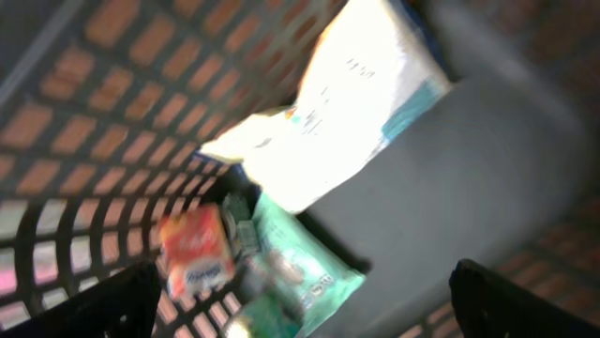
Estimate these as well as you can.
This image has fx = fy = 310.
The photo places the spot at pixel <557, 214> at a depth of 9.7 inches.
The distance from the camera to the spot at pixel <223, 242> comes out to 11.3 inches.
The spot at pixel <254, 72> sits 8.9 inches from the camera.
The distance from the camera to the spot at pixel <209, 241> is 11.1 inches.
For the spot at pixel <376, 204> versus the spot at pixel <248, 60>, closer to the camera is the spot at pixel <248, 60>.
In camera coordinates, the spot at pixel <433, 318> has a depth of 10.3 inches.
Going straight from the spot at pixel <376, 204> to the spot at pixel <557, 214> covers 5.7 inches.
